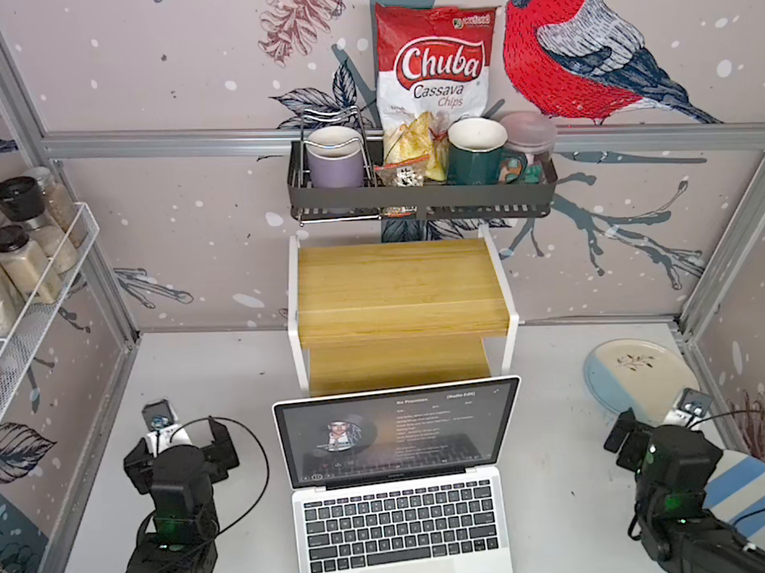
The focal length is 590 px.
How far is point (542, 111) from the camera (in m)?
0.960
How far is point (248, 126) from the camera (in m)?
0.943
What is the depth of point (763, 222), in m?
1.049
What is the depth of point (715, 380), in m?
1.191
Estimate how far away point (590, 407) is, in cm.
110.9
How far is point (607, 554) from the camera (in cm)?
91.5
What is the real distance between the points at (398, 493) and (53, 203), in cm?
65.7
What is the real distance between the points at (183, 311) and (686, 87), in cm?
99.7
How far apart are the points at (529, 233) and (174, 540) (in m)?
0.853
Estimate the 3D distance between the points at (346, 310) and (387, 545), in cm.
34.0
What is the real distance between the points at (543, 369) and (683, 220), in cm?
38.0
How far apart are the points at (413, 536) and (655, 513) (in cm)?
32.6
